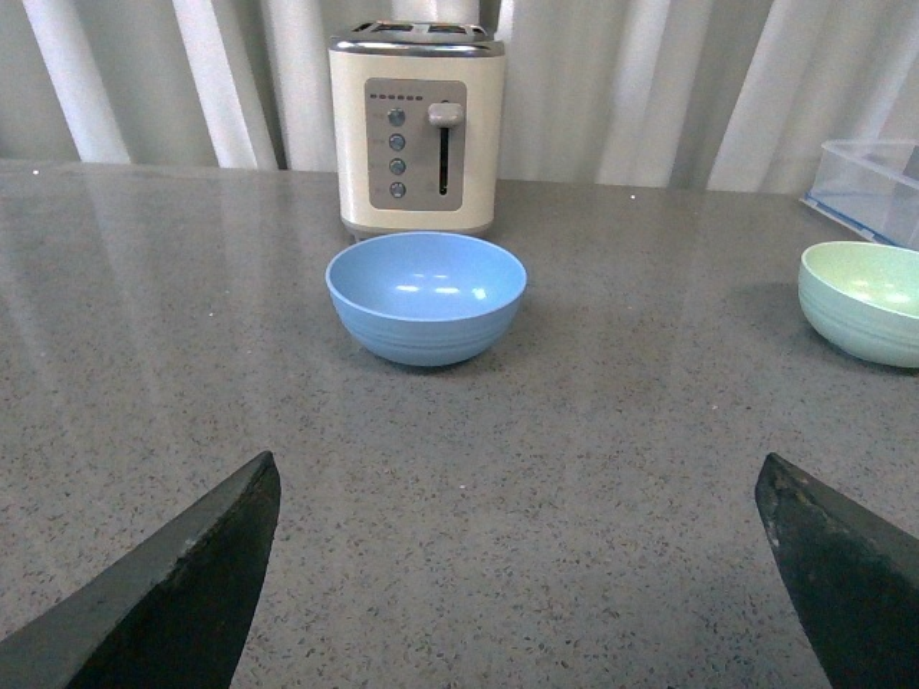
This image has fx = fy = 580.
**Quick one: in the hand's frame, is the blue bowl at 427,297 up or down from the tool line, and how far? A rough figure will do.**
Down: 12 cm.

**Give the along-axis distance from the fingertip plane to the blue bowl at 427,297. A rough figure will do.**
Roughly 35 cm.

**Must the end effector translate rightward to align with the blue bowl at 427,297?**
No

